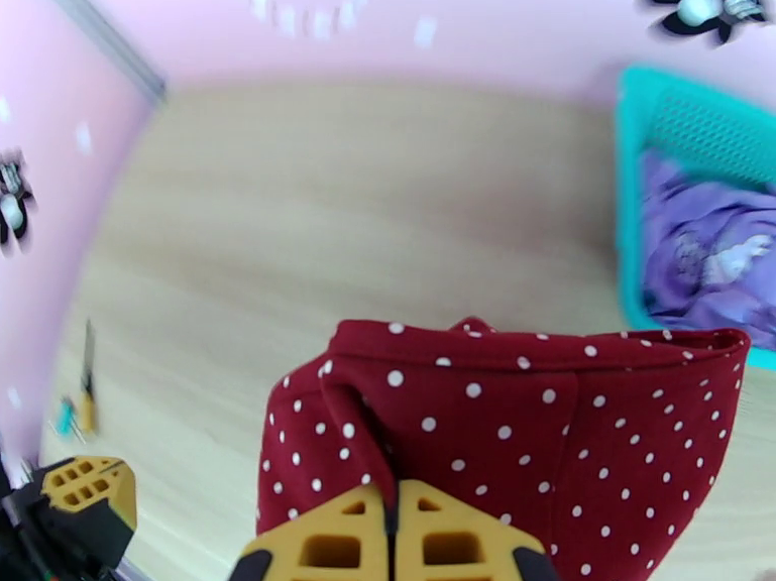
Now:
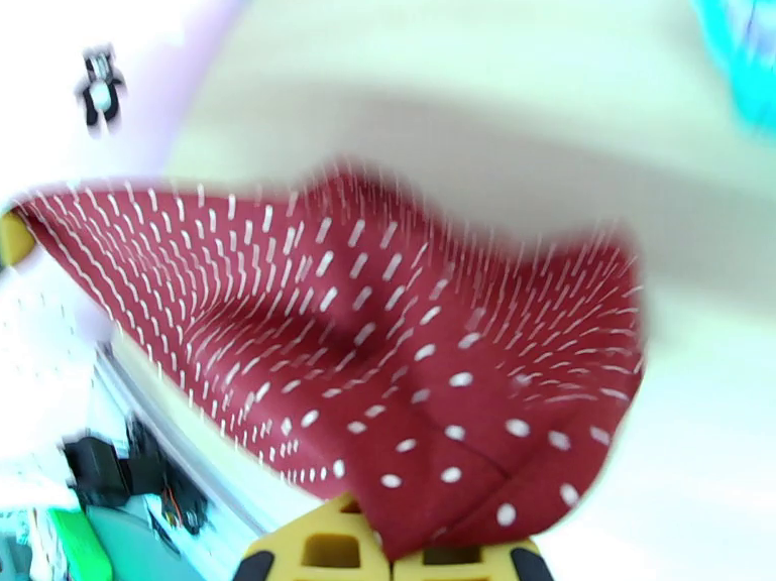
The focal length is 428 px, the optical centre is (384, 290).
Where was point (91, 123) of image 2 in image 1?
[3, 241]
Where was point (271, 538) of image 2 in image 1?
on the gripper
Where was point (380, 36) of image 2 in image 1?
[295, 208]
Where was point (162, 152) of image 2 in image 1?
[69, 272]
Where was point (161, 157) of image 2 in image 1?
[69, 278]
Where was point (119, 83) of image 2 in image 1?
[29, 196]
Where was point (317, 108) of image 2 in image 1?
[233, 281]
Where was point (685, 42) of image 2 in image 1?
[592, 243]
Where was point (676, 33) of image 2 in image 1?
[585, 232]
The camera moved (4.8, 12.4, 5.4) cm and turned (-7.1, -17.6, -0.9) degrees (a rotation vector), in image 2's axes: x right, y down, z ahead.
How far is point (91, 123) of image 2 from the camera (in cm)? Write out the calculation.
In image 1: (3, 241)
Lens distortion: too large to triangulate
Depth ≈ 50.8 cm
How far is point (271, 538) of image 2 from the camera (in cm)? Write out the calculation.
In image 1: it moves with the camera, so can't triangulate
Depth ≈ 6.4 cm
